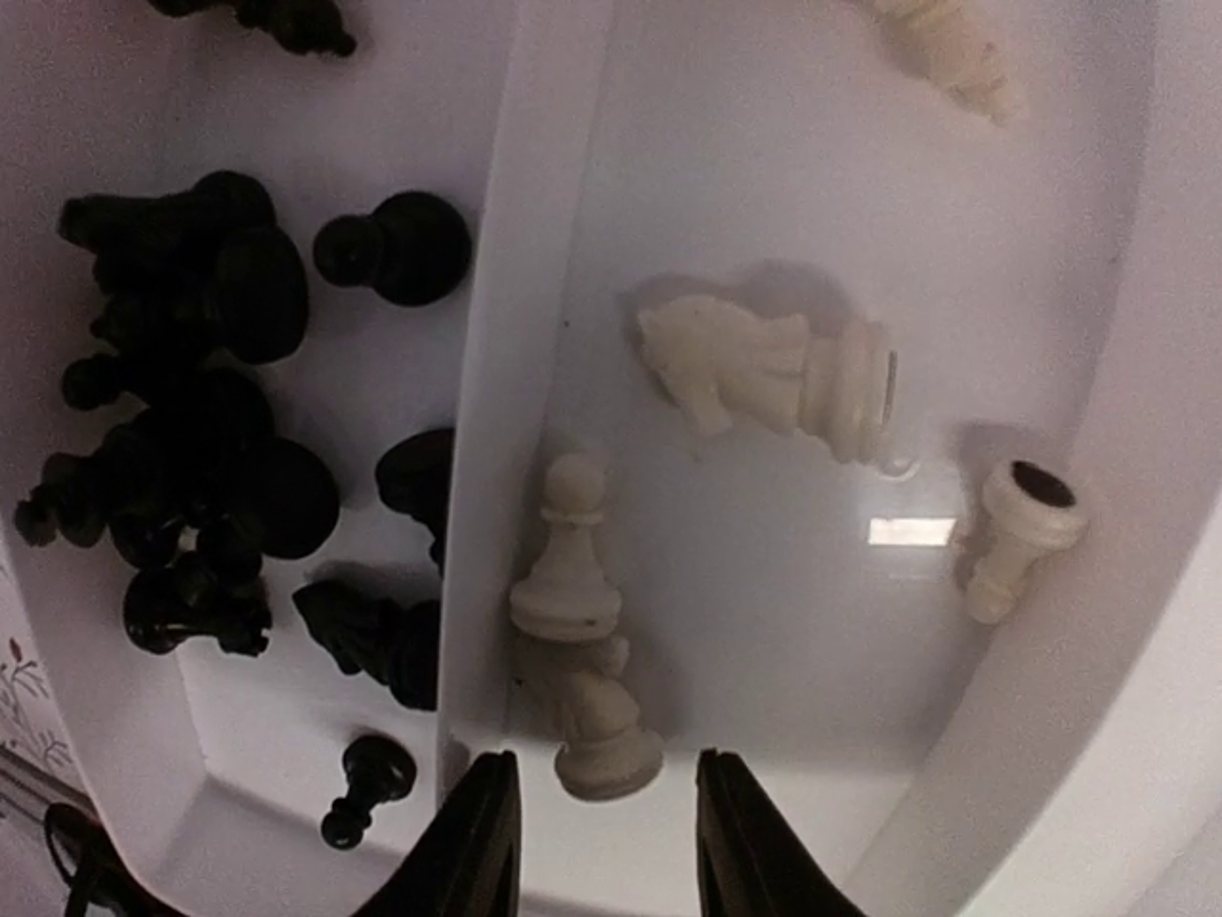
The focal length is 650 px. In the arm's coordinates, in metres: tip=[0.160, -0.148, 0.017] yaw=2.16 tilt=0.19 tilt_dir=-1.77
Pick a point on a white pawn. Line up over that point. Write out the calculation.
White pawn: pixel (566, 602)
Going straight down, the gripper lands at: (608, 780)
Error right in the picture ~ -0.006 m
Error up in the picture ~ 0.032 m
Picture right, in the arm's axes = (cos(yaw), sin(yaw)) = (cos(2.16), sin(2.16)) = (-0.556, 0.831)
Picture up, in the arm's axes = (-sin(yaw), cos(yaw)) = (-0.831, -0.556)
Move = error right * picture right + error up * picture up = -0.006 * (-0.556, 0.831) + 0.032 * (-0.831, -0.556) = (-0.023, -0.023) m
Target = tip + move = (0.160, -0.148) + (-0.023, -0.023) = (0.137, -0.171) m
Length of the move = sqrt((-0.023)**2 + (-0.023)**2) = 0.033 m
Already lined up (within 0.02 m)? 0.033 >= 0.02, so no
